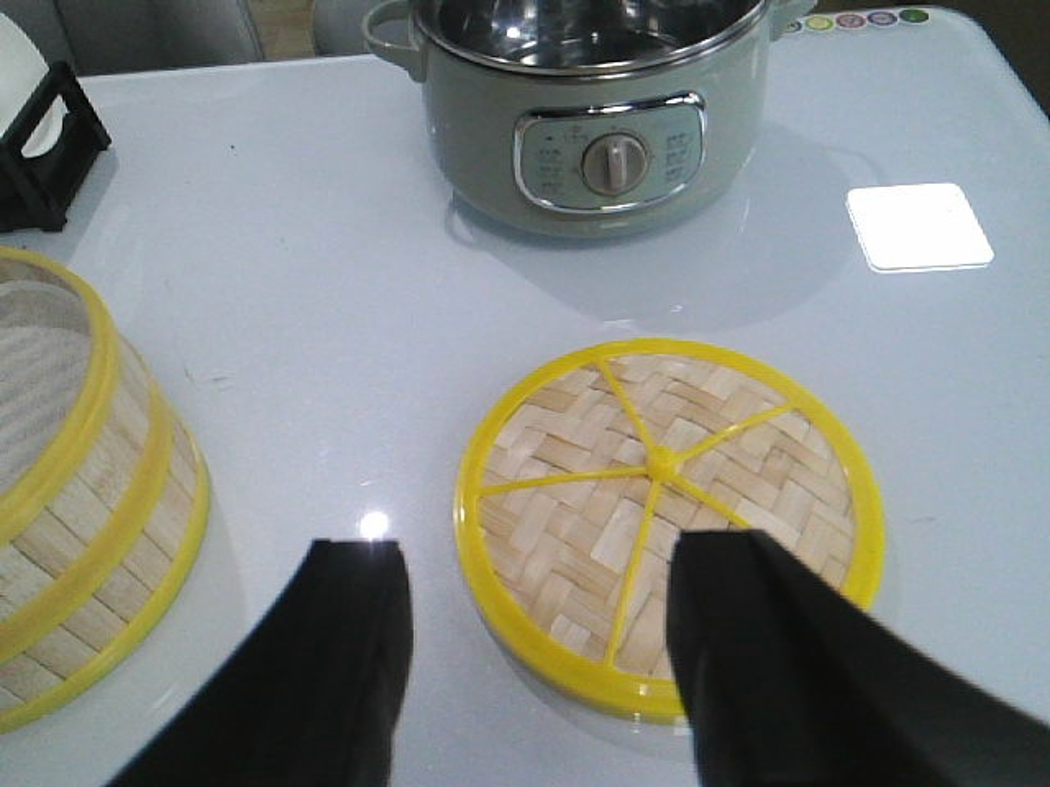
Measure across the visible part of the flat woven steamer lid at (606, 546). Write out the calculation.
True size ≈ 22.2 cm
Opposite edges: (485, 621), (830, 410)
Size in the image = √((830 - 485)² + (621 - 410)²) = 404 px
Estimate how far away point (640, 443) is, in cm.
42.8
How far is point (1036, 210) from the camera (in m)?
0.571
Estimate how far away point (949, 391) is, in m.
0.480
